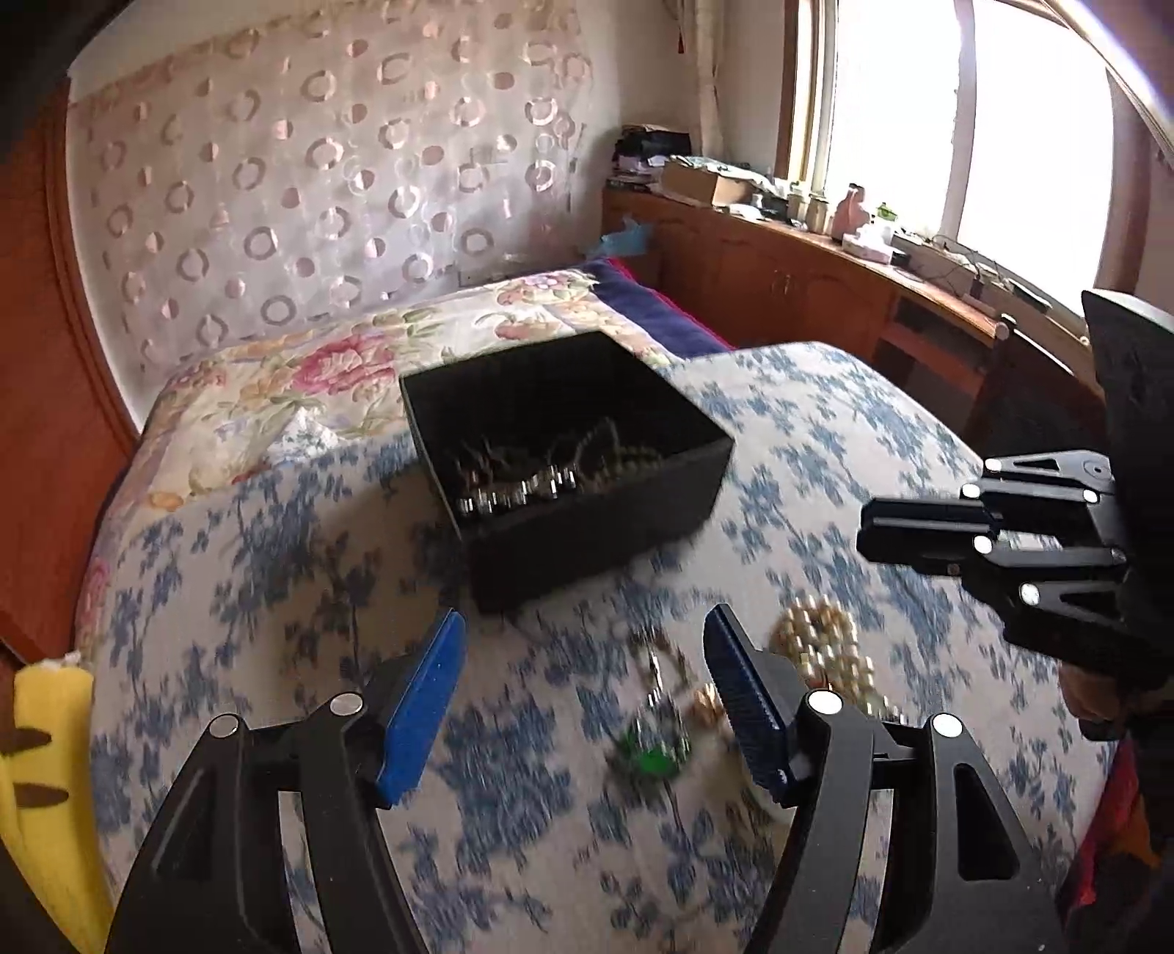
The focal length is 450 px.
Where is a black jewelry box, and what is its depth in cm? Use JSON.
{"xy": [523, 395], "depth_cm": 26.6}
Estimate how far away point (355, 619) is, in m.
0.186
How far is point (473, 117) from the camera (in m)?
1.348
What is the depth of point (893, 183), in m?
1.122
